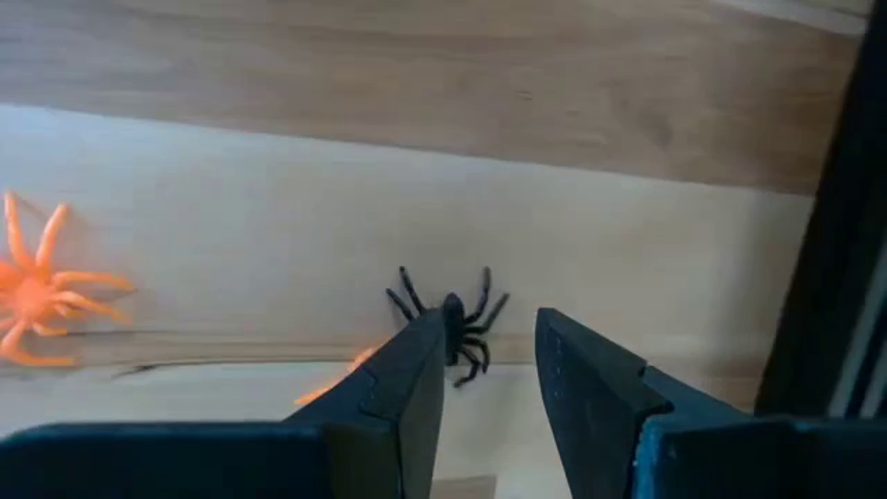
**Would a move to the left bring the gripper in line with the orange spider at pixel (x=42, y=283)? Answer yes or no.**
Yes.

